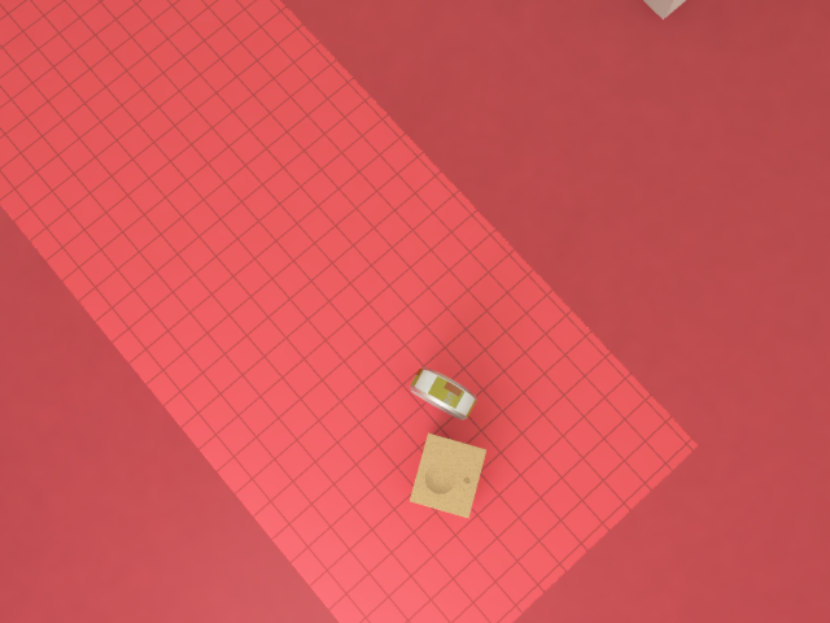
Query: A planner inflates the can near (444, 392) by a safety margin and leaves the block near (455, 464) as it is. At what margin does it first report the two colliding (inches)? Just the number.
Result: 1.1
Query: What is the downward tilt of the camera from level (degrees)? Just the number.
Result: 79
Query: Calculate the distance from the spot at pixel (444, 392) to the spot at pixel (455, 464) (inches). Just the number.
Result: 3.5
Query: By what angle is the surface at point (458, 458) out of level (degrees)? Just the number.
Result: 0
